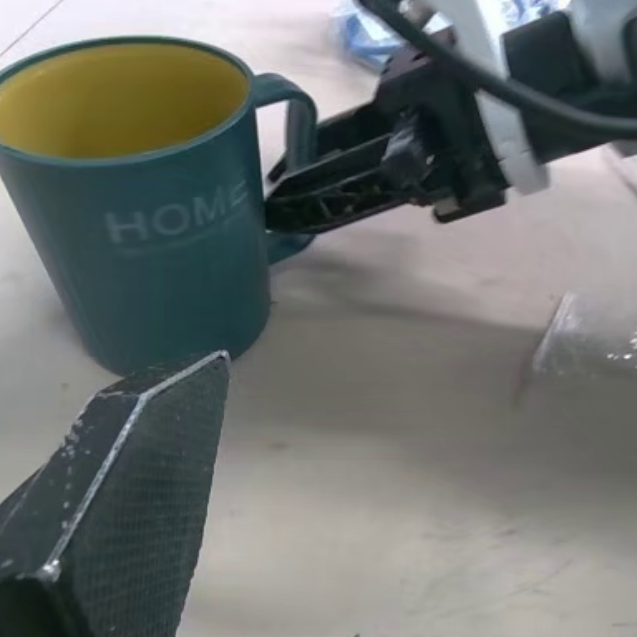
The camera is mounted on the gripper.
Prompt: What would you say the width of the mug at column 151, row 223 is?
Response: 100 millimetres

